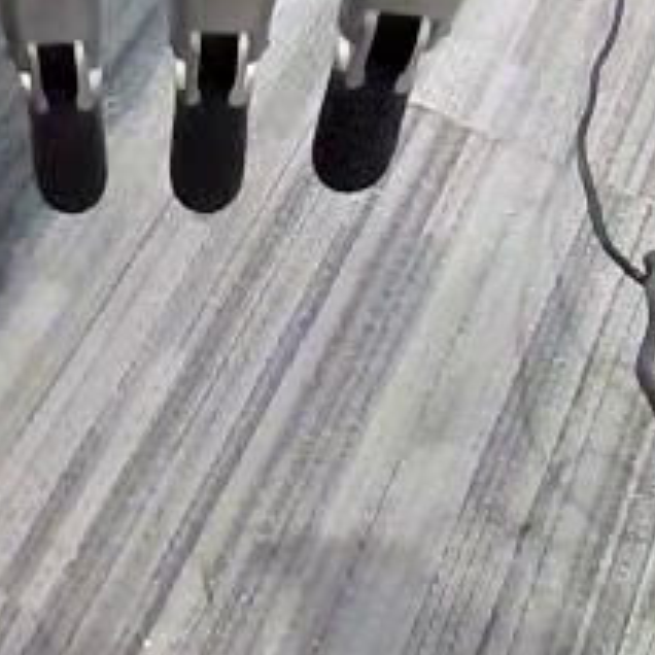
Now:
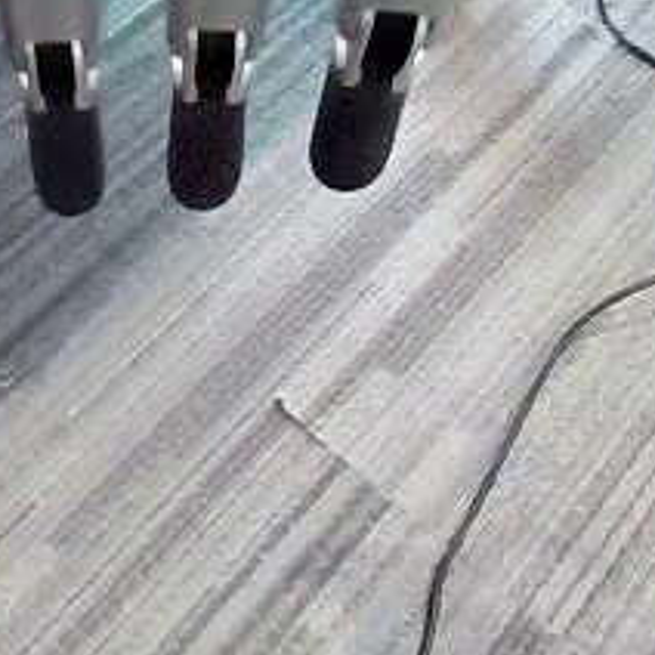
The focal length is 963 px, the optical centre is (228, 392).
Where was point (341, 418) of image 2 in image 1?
hidden
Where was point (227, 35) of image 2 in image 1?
on the gripper
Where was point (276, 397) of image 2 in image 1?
hidden
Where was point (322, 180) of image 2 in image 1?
on the gripper
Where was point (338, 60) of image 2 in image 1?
on the gripper
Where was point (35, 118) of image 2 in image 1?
on the gripper
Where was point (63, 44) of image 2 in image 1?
on the gripper
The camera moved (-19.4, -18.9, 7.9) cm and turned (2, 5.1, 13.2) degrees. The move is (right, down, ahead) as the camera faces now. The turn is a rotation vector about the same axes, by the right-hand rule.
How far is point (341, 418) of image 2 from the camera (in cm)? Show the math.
Match in image 1: hidden, so can't triangulate
Estimated depth: about 69.2 cm
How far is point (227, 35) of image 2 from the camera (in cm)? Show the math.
Match in image 1: it moves with the camera, so can't triangulate
Estimated depth: about 16.6 cm
